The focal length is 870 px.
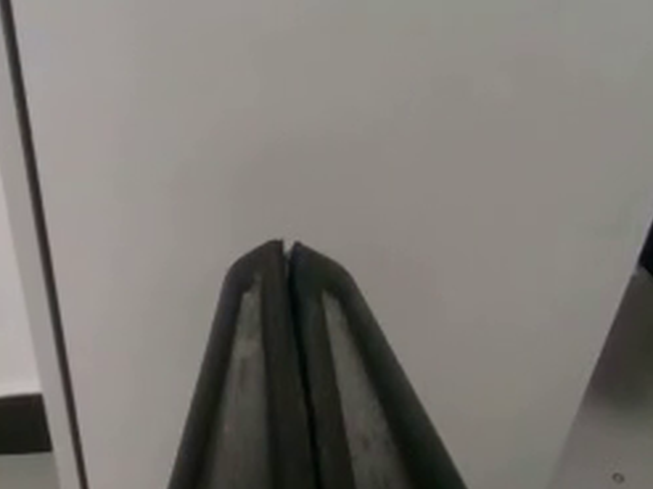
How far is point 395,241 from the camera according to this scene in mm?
343

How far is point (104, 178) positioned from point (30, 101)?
0.04 m

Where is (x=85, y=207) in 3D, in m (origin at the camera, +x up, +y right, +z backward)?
(0.013, -0.085, -0.297)

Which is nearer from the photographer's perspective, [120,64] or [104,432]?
[120,64]

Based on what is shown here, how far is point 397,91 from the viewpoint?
11.94 inches

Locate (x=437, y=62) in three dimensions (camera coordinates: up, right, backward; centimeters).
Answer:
(6.0, 3.5, -30.0)

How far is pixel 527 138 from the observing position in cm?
32.9

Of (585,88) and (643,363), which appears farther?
(643,363)

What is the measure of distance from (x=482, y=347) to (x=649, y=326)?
0.42m

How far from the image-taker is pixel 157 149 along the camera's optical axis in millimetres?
292

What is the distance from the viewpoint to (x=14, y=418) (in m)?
0.74

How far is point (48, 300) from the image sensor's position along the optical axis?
0.32 m

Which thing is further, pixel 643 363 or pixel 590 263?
pixel 643 363

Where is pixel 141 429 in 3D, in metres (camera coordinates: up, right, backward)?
(-0.082, -0.083, -0.372)

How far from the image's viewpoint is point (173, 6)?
0.26 metres

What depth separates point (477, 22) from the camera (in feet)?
0.97

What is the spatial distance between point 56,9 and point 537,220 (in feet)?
0.66

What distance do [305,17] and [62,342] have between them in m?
0.16

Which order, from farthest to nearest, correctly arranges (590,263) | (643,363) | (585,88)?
(643,363), (590,263), (585,88)

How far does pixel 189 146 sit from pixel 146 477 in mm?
178

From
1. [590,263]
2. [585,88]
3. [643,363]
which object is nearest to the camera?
[585,88]

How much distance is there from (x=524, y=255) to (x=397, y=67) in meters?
0.11

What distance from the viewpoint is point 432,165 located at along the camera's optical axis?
326 mm
